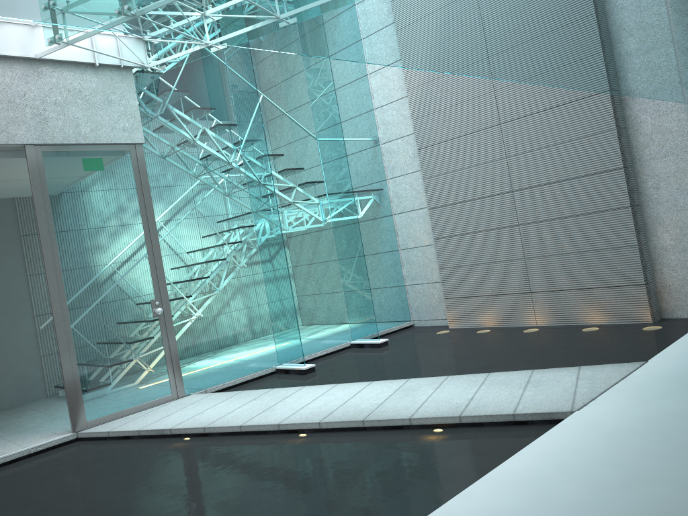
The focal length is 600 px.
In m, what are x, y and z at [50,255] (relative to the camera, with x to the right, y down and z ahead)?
(-2.07, 0.13, 4.19)

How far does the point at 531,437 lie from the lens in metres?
2.72

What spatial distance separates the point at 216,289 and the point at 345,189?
5.36 feet

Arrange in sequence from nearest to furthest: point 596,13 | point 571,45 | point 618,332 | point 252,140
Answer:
point 571,45 → point 596,13 → point 618,332 → point 252,140

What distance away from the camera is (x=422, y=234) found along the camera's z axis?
6.44 meters

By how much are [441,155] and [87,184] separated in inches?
129

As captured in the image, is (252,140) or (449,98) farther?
(449,98)

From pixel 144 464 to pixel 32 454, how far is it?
3.77ft

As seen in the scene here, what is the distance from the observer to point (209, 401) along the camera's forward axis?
4.39 m

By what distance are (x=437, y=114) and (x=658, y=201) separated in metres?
2.18

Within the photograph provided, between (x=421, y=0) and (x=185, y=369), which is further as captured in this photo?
(x=185, y=369)

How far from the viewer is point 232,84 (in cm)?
540

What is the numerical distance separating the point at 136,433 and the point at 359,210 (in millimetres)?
3273

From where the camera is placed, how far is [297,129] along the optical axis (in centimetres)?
591

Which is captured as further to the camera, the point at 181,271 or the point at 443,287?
the point at 443,287

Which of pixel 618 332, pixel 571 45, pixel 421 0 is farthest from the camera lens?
pixel 618 332

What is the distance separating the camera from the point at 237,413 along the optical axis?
388cm

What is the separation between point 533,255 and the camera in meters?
5.32

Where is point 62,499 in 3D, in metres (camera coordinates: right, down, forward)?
(-1.42, 1.32, 3.00)

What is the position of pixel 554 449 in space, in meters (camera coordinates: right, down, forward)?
(0.85, 0.85, 2.39)

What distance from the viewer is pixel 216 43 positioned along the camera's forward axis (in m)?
1.68

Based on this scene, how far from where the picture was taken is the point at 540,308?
17.5 feet

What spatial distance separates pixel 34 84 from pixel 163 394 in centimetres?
248
